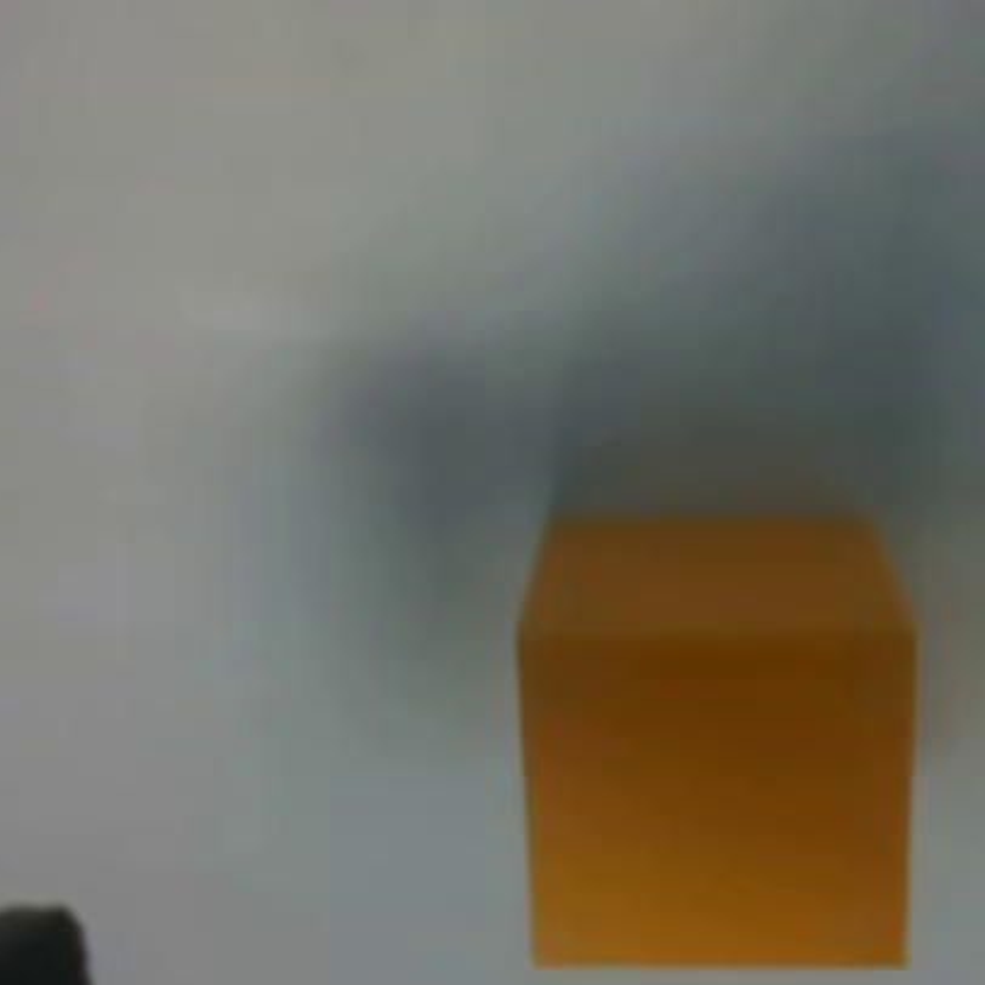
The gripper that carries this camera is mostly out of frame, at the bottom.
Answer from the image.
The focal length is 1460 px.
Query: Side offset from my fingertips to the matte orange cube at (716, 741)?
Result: right by 0.004 metres
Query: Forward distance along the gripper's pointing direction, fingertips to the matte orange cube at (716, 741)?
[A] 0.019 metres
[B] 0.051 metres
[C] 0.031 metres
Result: [C] 0.031 metres
